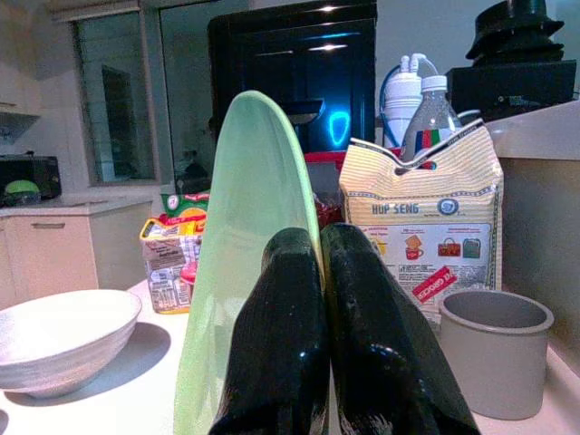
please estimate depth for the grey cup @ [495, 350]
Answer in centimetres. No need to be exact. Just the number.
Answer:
28
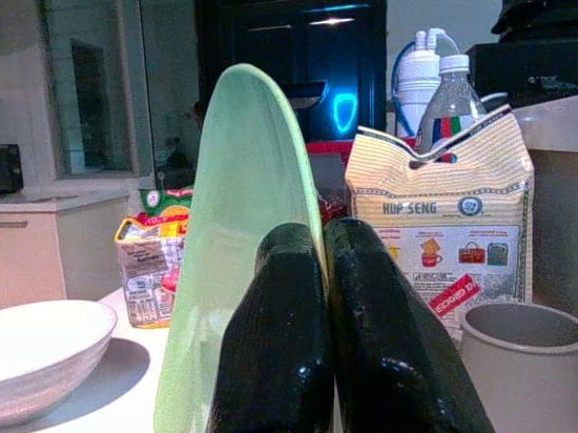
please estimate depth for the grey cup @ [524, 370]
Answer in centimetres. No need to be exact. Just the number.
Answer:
28
